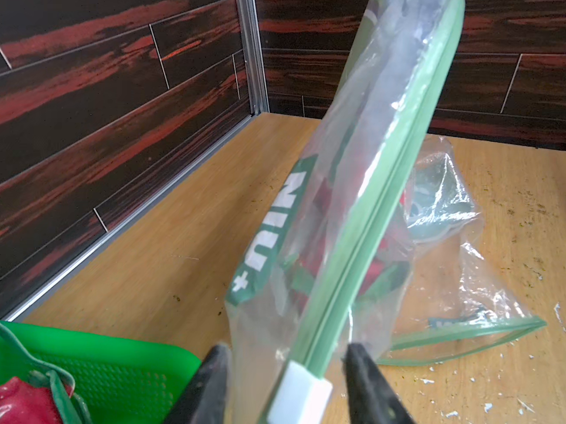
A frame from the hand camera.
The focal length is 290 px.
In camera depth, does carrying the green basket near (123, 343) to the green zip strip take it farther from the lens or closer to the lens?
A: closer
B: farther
A
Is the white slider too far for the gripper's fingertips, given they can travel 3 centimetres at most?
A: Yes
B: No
B
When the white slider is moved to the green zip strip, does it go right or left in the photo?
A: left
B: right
B
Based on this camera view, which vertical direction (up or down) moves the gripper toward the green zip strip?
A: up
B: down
A
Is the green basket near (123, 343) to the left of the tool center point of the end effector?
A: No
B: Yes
B
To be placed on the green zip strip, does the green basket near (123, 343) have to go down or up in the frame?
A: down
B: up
B
